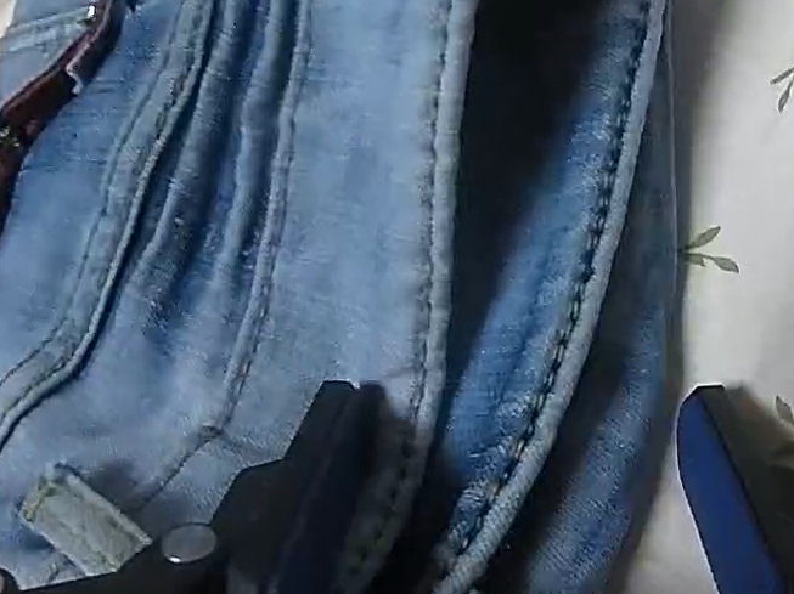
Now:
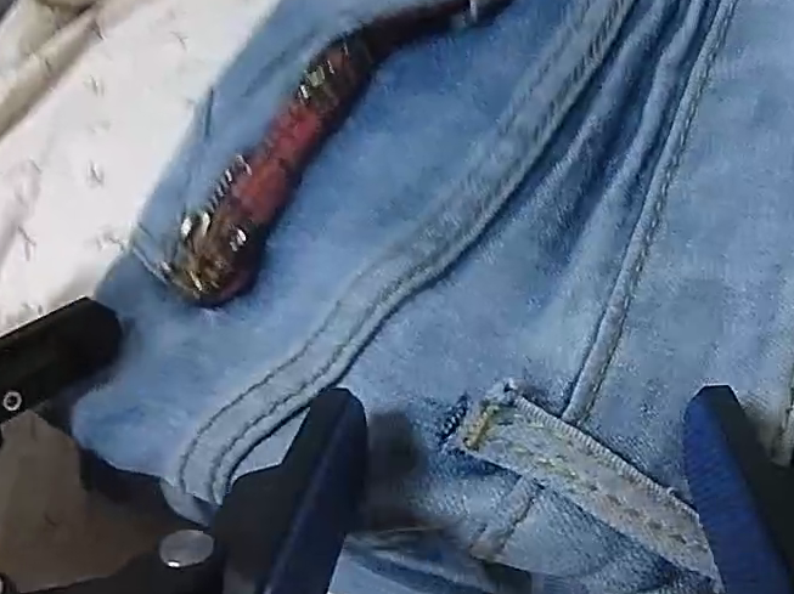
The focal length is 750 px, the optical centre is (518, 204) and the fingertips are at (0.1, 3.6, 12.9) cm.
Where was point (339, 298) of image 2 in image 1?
out of view
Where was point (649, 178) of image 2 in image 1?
[253, 256]
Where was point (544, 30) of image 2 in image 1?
[135, 75]
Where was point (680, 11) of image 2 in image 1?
[259, 19]
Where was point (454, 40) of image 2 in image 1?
[73, 102]
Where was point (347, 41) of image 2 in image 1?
out of view
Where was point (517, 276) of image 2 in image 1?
[130, 376]
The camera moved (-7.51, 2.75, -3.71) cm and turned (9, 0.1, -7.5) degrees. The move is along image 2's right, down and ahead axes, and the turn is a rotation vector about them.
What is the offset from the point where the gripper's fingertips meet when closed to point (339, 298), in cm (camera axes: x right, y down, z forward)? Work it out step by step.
In image 1: out of view, so can't triangulate
Depth: about 14.7 cm
Right of the camera = (x - centre x) * depth / focal length = (339 - 518) * 14.7 / 750 = -3.5 cm
Down from the camera = (y - centre y) * depth / focal length = (298 - 204) * 14.7 / 750 = 1.8 cm
Offset = (right, down, depth) - fingertips = (-3.5, 1.8, 14.7) - (0.1, 3.6, 12.9) = (-3.6, -1.8, 1.8) cm
Between the fingers? no
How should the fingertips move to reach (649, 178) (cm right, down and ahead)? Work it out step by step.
In image 1: (253, 256)
Lens distortion: small
With the camera's turn undone = (253, 256) rotated by (-9, -0.1, 7.5) degrees = (234, 340)
Parallax in x = 234 - 649 = -415 px
Pixels from centre = 234 - 518 = -284 px
Depth = (focal length * move right - pixels from centre * move ahead) / parallax = (750 * (-7.51) - (-284) * (-3.71)) / (-415) = (-5632.5 - 1053.64) / (-415) = -6686.14 / (-415) = 16.1 cm
Right of the camera = (x - centre x) * depth / focal length = (649 - 518) * 16.1 / 750 = 2.8 cm
Down from the camera = (y - centre y) * depth / focal length = (178 - 204) * 16.1 / 750 = -0.6 cm
Offset = (right, down, depth) - fingertips = (2.8, -0.6, 16.1) - (0.1, 3.6, 12.9) = (2.7, -4.2, 3.2) cm
Between the fingers? no
